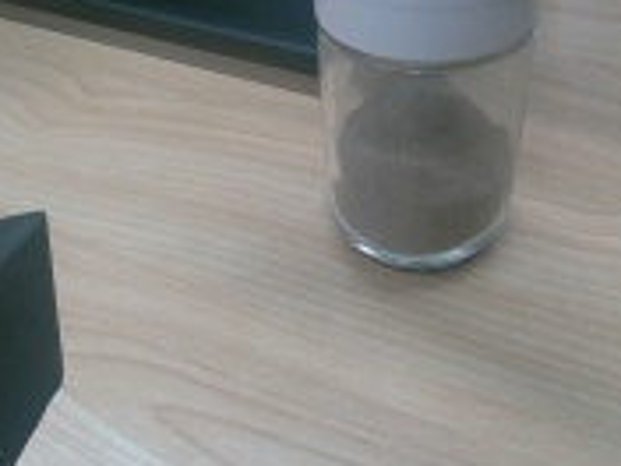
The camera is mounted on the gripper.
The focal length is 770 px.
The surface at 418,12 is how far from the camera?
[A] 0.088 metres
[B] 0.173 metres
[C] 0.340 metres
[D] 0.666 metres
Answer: [B]
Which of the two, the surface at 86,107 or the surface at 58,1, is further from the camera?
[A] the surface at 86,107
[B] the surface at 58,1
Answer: [B]
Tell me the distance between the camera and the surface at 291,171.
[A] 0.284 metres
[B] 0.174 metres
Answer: [A]
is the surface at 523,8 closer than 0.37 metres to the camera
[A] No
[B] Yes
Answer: [B]
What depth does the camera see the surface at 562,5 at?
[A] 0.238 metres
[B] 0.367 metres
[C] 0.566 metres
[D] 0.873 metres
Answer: [B]
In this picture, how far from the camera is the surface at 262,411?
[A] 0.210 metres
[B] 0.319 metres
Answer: [A]
